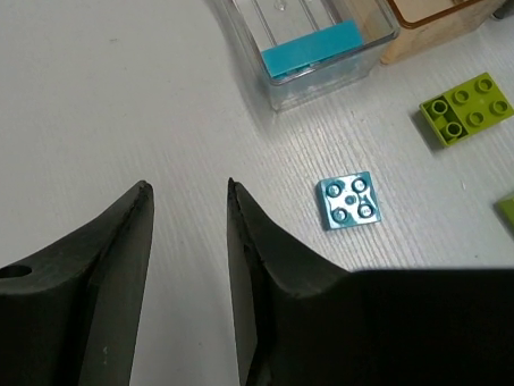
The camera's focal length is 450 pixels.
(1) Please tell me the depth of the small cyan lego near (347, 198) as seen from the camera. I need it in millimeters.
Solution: 273 mm
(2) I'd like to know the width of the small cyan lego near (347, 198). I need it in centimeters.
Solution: 3.4 cm
